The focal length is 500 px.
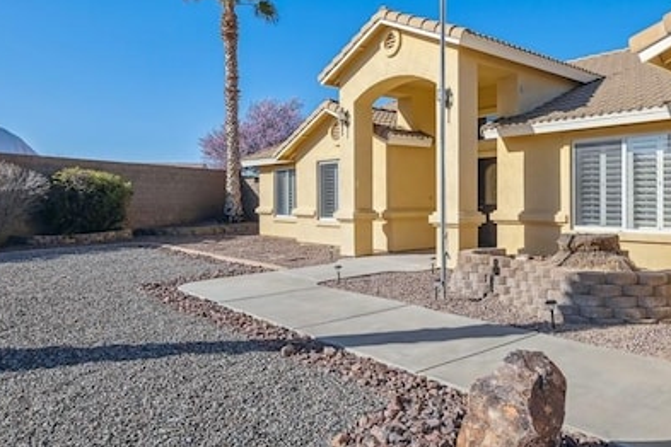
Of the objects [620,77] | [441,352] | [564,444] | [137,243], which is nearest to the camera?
[564,444]

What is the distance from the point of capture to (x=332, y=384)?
5352 mm

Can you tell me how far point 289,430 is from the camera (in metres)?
4.38

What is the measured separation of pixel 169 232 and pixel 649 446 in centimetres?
2202

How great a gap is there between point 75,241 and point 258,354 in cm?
1625

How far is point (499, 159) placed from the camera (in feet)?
42.2

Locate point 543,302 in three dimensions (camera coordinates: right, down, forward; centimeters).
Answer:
(330, 125, 763)

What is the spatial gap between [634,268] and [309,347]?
5.51 meters

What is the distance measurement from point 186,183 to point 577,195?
19.4 meters

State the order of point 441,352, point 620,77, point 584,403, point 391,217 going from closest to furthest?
point 584,403
point 441,352
point 620,77
point 391,217

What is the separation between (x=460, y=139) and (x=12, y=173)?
1559cm

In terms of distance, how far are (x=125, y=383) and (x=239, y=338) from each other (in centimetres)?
172

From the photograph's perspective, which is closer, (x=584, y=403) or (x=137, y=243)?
(x=584, y=403)

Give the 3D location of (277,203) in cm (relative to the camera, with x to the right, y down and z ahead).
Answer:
(-231, -90, 2201)

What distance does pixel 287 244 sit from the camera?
1904 cm

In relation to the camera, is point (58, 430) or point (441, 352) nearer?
point (58, 430)

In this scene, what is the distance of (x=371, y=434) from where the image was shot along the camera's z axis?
161 inches

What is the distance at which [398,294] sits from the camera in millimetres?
9435

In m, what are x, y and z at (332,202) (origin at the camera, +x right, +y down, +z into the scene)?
(-0.02, -0.81, 18.42)

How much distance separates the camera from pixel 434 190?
52.3 ft

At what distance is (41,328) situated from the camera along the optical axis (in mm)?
8109

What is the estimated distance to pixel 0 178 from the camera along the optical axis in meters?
18.7

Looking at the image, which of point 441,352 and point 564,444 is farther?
point 441,352
